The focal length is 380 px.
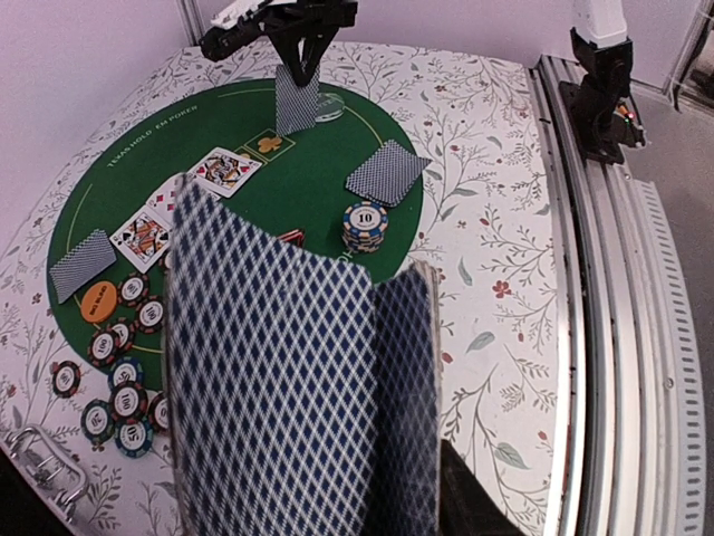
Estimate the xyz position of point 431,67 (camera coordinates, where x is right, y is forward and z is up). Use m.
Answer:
(0.125, 0.555, 0.318)

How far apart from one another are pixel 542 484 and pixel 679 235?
351 millimetres

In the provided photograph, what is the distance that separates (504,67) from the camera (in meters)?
0.559

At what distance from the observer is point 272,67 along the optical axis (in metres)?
0.578

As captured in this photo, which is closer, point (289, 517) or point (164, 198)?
point (289, 517)

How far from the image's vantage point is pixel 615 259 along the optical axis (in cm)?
33.9

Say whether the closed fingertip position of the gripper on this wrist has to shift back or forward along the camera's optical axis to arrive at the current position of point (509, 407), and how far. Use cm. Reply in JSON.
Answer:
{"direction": "forward", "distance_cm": 17.9}

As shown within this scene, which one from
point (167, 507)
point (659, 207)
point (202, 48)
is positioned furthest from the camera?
point (659, 207)

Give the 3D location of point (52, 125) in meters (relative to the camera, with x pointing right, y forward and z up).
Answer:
(-0.468, 0.436, 0.214)

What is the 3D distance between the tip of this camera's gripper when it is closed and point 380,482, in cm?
1.8

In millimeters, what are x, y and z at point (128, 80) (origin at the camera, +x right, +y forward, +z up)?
(-423, 573, 342)

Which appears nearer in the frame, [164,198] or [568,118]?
[164,198]

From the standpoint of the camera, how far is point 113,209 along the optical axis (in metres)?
0.411

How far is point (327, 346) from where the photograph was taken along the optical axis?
0.077 m

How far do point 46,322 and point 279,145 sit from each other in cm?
35.3

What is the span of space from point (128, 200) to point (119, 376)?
0.233 metres

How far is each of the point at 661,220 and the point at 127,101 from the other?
860mm

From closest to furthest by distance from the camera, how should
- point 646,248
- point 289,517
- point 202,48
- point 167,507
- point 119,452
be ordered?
point 289,517, point 167,507, point 119,452, point 202,48, point 646,248

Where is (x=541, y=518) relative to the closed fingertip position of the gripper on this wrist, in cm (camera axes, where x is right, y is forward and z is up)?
(14.1, 12.5, -14.1)

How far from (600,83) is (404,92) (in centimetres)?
27.9

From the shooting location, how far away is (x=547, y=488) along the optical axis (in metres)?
0.232

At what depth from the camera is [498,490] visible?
23.6 cm

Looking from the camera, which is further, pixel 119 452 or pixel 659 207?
pixel 659 207

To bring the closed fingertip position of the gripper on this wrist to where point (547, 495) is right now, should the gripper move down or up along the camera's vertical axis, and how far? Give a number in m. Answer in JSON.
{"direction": "down", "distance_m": 0.126}

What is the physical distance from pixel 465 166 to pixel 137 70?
626 mm

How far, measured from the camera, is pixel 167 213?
397 millimetres

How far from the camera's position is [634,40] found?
50.4 cm
